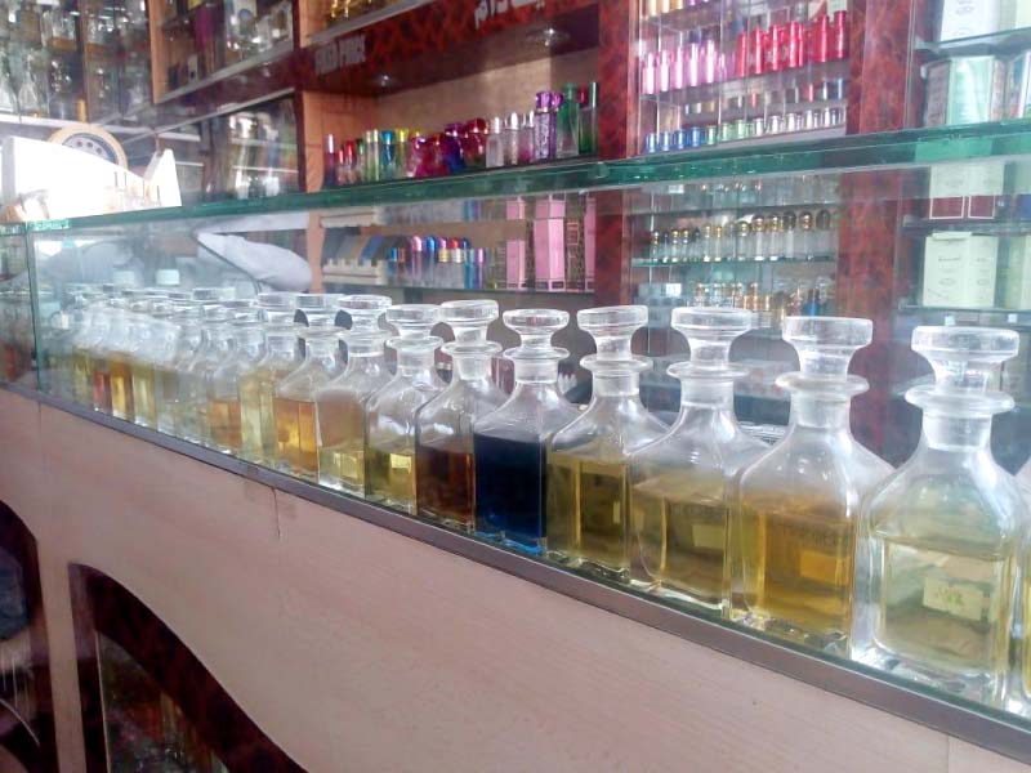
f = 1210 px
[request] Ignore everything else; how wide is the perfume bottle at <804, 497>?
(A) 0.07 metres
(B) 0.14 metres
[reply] (A) 0.07 metres
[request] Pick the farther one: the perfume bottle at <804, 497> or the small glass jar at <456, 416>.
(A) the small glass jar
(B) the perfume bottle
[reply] (A) the small glass jar
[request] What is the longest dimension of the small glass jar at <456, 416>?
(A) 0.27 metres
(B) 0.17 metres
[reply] (B) 0.17 metres
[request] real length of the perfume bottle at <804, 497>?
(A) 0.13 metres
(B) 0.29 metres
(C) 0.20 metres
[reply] (C) 0.20 metres
